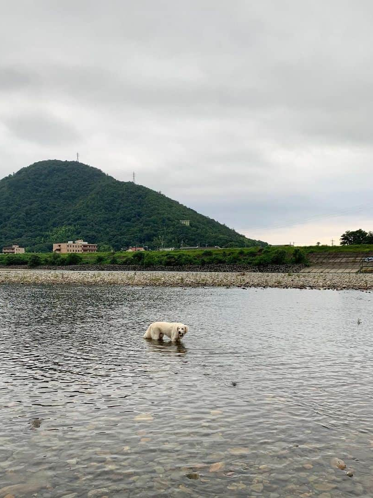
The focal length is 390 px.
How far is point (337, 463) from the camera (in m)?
7.13
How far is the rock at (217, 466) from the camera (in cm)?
703.9
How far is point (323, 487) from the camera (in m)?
6.45
